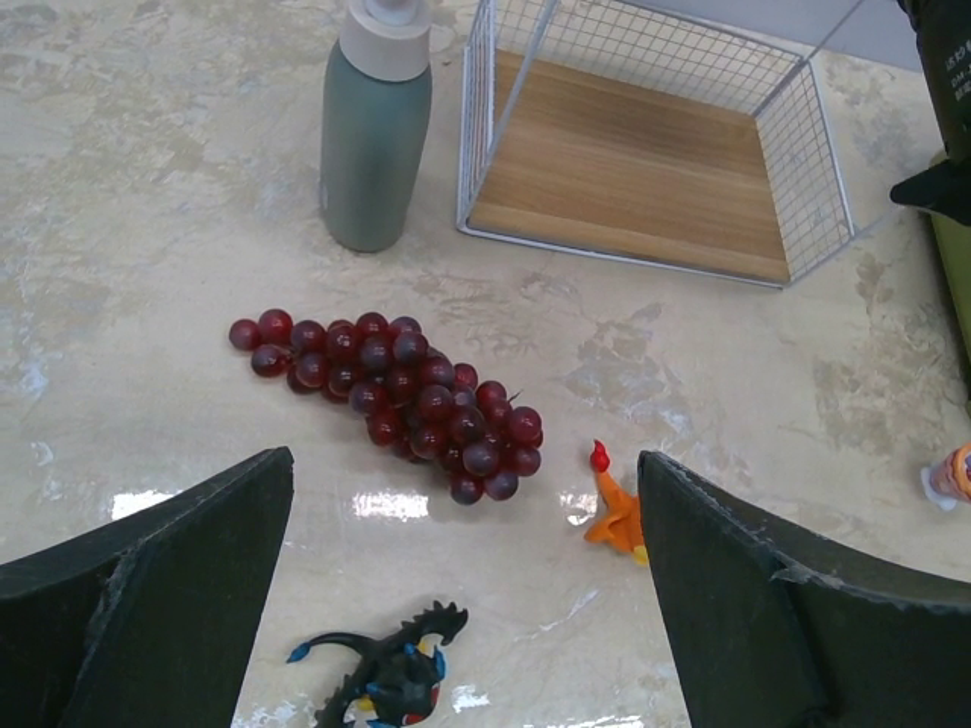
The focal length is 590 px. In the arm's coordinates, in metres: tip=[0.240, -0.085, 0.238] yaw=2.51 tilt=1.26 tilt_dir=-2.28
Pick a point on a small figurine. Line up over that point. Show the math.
Small figurine: pixel (618, 527)
Going straight down, the gripper lands at: (376, 558)
Error right in the image ≈ 0.148 m
Error up in the image ≈ 0.021 m
Image right, in the arm's axes = (cos(yaw), sin(yaw)) = (cos(2.51), sin(2.51)) = (-0.807, 0.590)
Image up, in the arm's axes = (-sin(yaw), cos(yaw)) = (-0.590, -0.807)
Move = error right × image right + error up × image up = 0.148 × (-0.807, 0.590) + 0.021 × (-0.590, -0.807) = (-0.132, 0.070) m
Goal = tip + move = (0.240, -0.085) + (-0.132, 0.070) = (0.108, -0.015) m
Length of the move = √((-0.132)² + 0.070²) = 0.149 m
Lined up to begin with (within 0.02 m)? 0.149 ≥ 0.02, so no
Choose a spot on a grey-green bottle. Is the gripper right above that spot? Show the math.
Grey-green bottle: pixel (380, 75)
Going straight down, the gripper lands at: (376, 558)
Error right in the image ≈ -0.030 m
Error up in the image ≈ 0.219 m
Image right, in the arm's axes = (cos(yaw), sin(yaw)) = (cos(2.51), sin(2.51)) = (-0.807, 0.590)
Image up, in the arm's axes = (-sin(yaw), cos(yaw)) = (-0.590, -0.807)
Move = error right × image right + error up × image up = -0.030 × (-0.807, 0.590) + 0.219 × (-0.590, -0.807) = (-0.105, -0.194) m
Goal = tip + move = (0.240, -0.085) + (-0.105, -0.194) = (0.135, -0.279) m
Length of the move = √((-0.105)² + (-0.194)²) = 0.221 m
Lined up (within 0.02 m)? 0.221 ≥ 0.02, so no
